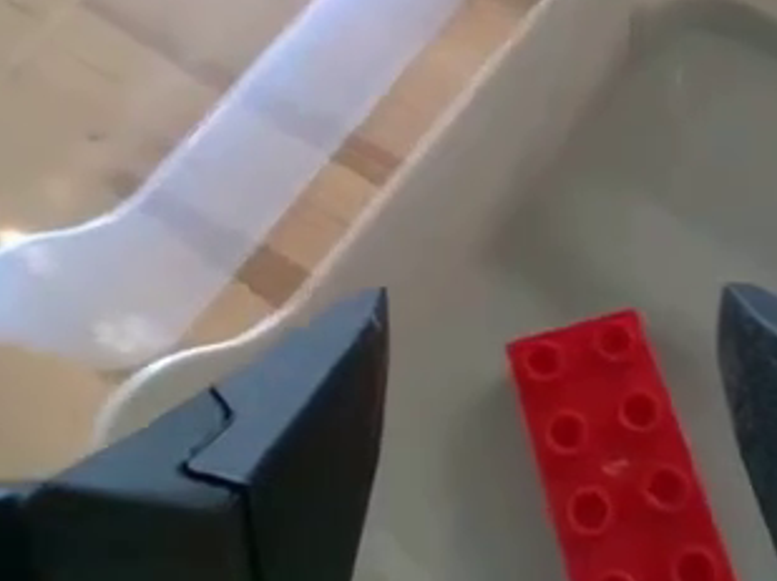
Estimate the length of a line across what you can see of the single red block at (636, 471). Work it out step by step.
True size ≈ 2.9 cm
Edges: (546, 496), (689, 457)
Size in pixels = √((689 − 546)² + (496 − 457)²) = 148 px
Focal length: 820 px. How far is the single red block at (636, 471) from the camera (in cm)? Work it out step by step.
Distance = focal length × true size ÷ size in pixels = 820 × 2.9 ÷ 148 = 16.1 cm
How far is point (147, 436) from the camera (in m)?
0.065
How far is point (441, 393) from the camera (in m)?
0.201
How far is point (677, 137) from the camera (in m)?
0.227
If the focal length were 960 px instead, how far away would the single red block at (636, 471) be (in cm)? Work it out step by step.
Distance = focal length × true size ÷ size in pixels = 960 × 2.9 ÷ 148 = 18.8 cm
